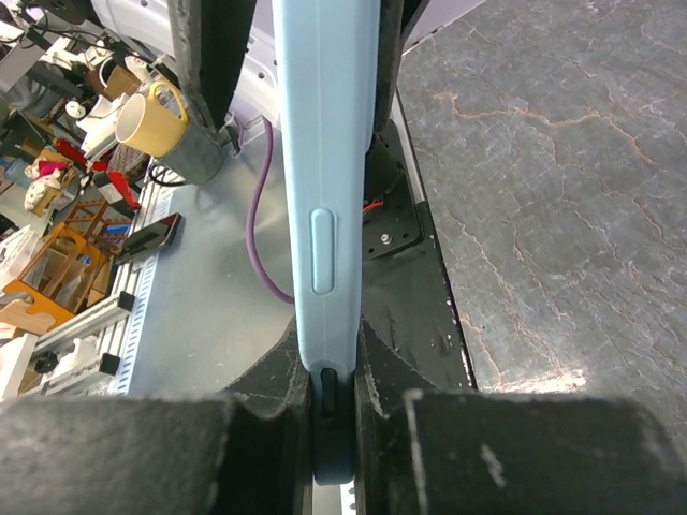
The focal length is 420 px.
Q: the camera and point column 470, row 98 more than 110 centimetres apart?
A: no
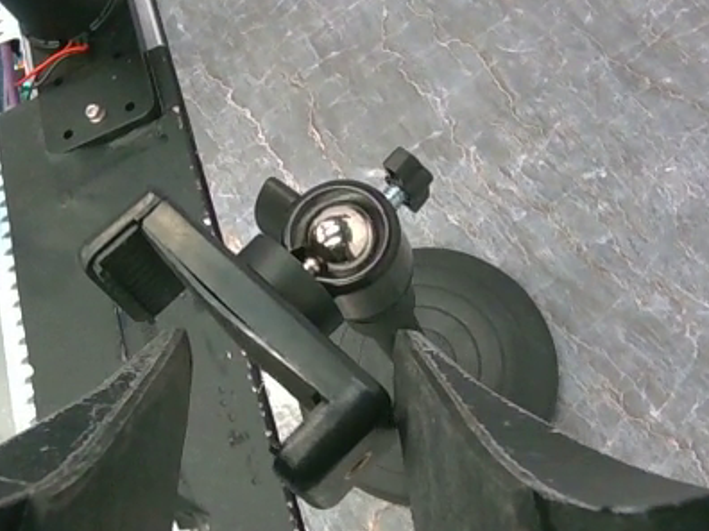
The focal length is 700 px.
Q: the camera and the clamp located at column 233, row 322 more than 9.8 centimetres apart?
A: yes
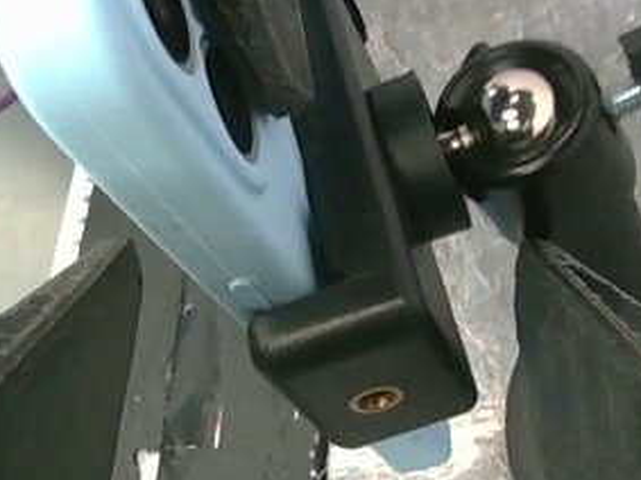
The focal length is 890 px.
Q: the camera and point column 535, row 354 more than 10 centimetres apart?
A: yes
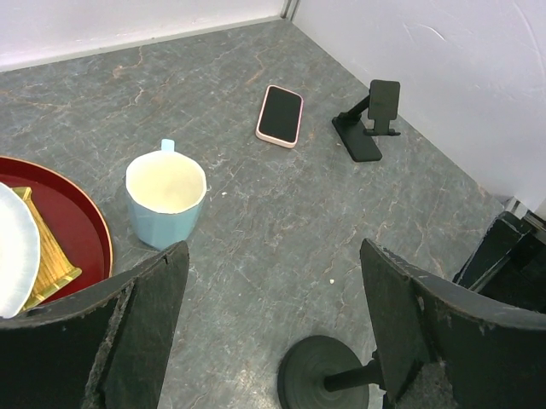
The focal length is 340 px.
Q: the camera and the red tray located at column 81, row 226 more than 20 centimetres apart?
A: yes
